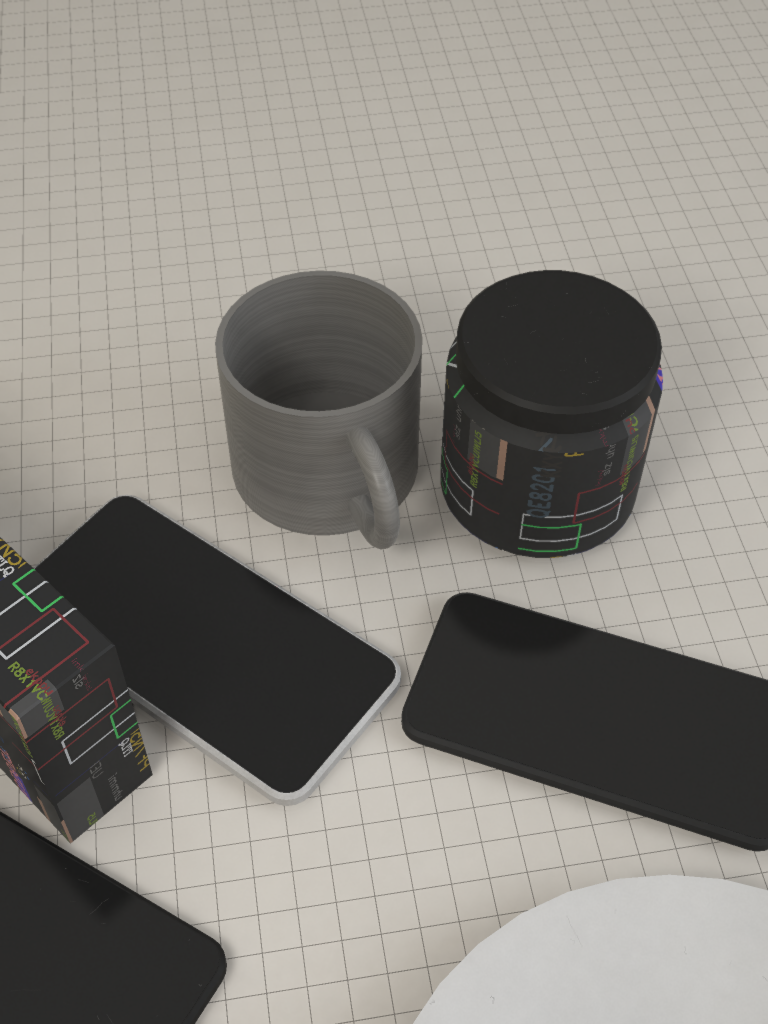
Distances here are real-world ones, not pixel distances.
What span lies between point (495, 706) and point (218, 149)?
386 mm

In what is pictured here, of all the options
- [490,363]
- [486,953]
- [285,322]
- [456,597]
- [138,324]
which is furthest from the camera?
[138,324]

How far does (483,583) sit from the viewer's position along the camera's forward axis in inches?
21.95

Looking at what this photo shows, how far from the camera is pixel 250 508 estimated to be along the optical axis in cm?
58.2

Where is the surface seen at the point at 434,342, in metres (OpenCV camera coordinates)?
(0.025, -0.083, 0.647)

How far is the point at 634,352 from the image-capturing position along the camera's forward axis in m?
0.510

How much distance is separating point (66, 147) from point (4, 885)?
0.438 meters

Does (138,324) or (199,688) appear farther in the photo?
(138,324)

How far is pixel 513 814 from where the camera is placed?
1.615ft

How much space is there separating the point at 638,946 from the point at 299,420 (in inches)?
9.01

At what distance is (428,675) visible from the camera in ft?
1.706

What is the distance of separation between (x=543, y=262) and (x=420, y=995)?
0.381 m

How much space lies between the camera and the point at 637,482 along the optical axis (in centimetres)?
55.4

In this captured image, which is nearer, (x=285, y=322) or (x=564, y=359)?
(x=564, y=359)

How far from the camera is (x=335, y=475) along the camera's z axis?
54.2cm

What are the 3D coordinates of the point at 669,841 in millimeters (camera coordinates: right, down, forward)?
(105, 121, 486)

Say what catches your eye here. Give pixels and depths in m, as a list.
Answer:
- phone [222,648]: 0.527 m
- mug [322,368]: 0.608 m

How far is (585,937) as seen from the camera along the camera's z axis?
44.8 cm
